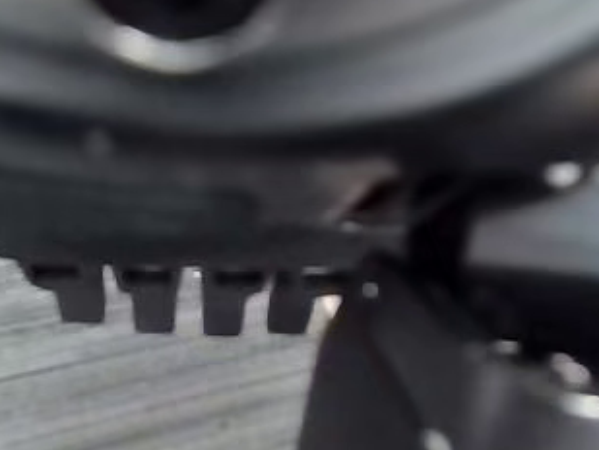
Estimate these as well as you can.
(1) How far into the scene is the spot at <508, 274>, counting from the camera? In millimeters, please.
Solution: Depth: 59 mm.
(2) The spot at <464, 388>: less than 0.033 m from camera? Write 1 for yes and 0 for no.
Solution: 0
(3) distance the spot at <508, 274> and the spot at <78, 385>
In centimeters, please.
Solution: 52.8 cm or so.
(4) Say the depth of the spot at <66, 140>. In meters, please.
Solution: Depth: 0.050 m.
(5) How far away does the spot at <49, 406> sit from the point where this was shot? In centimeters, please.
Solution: It's roughly 49.4 cm from the lens.
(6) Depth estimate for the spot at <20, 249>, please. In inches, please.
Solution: About 2.9 in.
